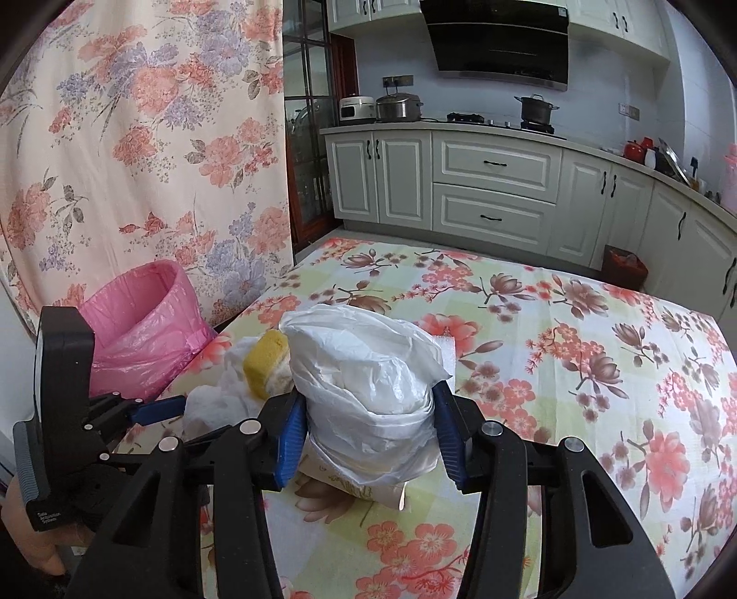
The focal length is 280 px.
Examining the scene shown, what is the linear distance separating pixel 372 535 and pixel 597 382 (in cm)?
25.0

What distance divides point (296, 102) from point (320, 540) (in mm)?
2279

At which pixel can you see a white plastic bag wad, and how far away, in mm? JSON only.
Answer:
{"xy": [373, 387], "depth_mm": 85}

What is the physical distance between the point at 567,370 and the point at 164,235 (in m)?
0.642

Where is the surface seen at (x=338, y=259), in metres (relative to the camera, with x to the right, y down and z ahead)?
(-0.050, -0.073, 0.450)

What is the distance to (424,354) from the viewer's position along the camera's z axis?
95 mm

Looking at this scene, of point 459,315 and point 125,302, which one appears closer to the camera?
point 459,315

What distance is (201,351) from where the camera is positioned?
30.4 cm

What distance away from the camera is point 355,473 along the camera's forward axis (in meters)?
0.099

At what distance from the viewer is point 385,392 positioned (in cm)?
8.5

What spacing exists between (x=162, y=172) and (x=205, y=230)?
16.2 centimetres

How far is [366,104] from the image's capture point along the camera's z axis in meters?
1.670

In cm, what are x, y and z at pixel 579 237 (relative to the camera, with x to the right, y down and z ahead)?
(118.1, -37.9, 125.3)

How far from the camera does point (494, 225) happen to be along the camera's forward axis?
150.8 centimetres

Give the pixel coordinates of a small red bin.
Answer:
(624, 265)

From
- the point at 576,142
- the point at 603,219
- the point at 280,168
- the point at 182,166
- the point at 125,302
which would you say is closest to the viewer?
the point at 125,302

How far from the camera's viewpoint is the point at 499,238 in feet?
5.048

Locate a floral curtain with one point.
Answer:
(138, 138)

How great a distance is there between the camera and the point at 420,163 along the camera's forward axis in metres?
1.526

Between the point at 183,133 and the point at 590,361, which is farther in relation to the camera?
the point at 183,133
